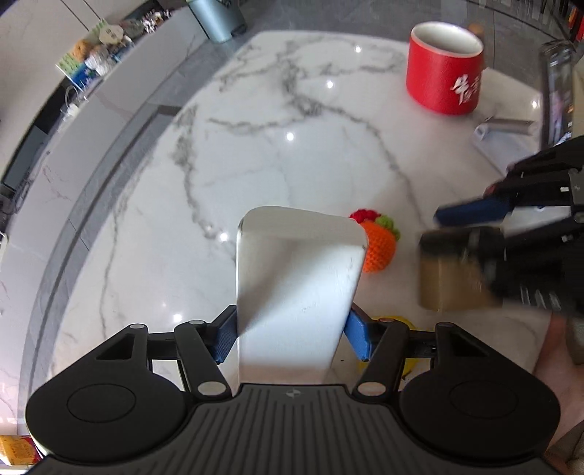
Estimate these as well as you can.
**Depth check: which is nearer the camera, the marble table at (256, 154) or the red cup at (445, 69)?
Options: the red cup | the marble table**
the red cup

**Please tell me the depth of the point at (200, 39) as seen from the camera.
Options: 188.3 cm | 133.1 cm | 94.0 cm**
133.1 cm

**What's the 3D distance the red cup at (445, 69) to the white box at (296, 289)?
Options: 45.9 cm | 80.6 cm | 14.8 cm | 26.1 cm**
26.1 cm

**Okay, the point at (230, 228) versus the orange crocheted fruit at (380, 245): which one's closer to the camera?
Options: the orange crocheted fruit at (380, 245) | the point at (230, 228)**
the orange crocheted fruit at (380, 245)

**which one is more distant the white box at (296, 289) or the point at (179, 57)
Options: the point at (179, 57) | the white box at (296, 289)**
the point at (179, 57)

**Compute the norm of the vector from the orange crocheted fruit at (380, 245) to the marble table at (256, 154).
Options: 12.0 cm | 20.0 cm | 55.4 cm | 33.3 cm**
20.0 cm

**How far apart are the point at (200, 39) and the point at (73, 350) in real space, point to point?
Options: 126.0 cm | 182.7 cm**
182.7 cm

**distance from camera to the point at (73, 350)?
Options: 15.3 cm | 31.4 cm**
31.4 cm

